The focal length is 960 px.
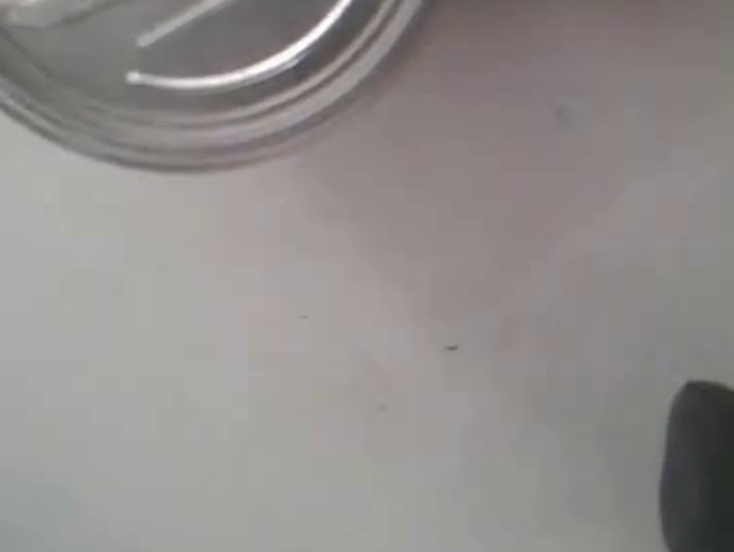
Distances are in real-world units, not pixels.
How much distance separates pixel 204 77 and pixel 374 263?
5.29 inches

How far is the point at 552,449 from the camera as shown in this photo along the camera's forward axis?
10.66 inches

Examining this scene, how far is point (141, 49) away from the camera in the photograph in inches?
4.77

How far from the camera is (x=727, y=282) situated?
0.26 m

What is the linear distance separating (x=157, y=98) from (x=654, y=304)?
170mm

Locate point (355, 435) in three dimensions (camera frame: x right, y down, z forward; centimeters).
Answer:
(-0.3, 4.3, 26.9)

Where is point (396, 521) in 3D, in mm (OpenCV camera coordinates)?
(8, 68, 278)

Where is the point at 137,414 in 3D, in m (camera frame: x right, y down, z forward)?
(-0.063, 0.038, 0.267)

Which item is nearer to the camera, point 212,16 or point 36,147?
point 212,16

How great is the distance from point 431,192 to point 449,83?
0.03m

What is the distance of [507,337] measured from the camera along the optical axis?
0.854 ft

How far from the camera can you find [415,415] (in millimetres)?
268

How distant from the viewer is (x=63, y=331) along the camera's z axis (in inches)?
10.20

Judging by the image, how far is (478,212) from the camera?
9.81 inches

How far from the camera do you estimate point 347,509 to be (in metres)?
0.28

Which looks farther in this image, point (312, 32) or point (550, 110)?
point (550, 110)

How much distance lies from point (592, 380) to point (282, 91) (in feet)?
0.54

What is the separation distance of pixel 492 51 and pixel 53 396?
0.492 feet

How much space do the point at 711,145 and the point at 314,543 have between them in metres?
0.15

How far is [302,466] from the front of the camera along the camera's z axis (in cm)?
27.2
